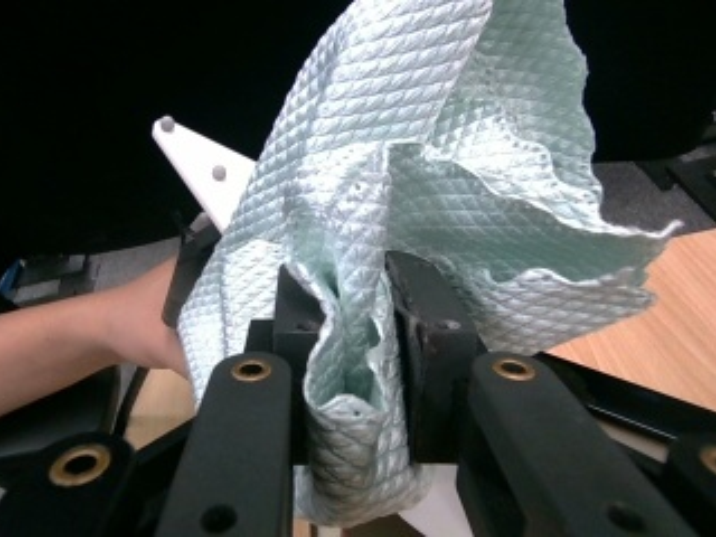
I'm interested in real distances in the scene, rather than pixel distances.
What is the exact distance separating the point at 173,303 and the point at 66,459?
0.17 meters

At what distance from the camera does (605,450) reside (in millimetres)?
59

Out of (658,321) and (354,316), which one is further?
(658,321)

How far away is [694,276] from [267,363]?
499 millimetres

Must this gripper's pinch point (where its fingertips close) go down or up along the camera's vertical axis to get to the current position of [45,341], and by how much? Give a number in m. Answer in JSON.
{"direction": "down", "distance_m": 0.037}

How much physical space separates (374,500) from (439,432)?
0.051ft

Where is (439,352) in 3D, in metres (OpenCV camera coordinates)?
(0.012, 0.013, 0.075)

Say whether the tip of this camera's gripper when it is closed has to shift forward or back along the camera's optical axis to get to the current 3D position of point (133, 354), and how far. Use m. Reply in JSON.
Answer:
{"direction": "forward", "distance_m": 0.164}

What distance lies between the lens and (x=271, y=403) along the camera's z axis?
0.205 feet

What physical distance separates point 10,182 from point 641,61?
4.740 feet

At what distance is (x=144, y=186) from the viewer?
114.2 cm

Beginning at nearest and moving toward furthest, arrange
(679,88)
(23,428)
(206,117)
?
(23,428)
(206,117)
(679,88)

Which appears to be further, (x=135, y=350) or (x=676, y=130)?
(x=676, y=130)

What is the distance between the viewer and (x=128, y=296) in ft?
0.88

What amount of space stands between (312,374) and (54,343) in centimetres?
28.0

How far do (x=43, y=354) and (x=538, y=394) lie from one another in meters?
0.31

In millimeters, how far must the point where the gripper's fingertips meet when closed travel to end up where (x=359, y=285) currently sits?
33

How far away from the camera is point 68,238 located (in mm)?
1235

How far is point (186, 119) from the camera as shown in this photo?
1019 millimetres

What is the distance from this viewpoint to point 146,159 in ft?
3.55

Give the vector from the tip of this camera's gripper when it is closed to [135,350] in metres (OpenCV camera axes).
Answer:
(-0.129, 0.039, 0.160)

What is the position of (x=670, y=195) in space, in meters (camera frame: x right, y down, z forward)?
(0.832, -0.195, 1.377)

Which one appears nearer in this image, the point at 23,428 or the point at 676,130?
the point at 23,428

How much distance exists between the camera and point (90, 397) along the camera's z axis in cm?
34.0

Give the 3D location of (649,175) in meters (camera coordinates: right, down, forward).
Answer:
(0.812, -0.260, 1.432)

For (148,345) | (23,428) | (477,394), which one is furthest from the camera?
(23,428)

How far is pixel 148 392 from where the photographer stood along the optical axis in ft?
1.46
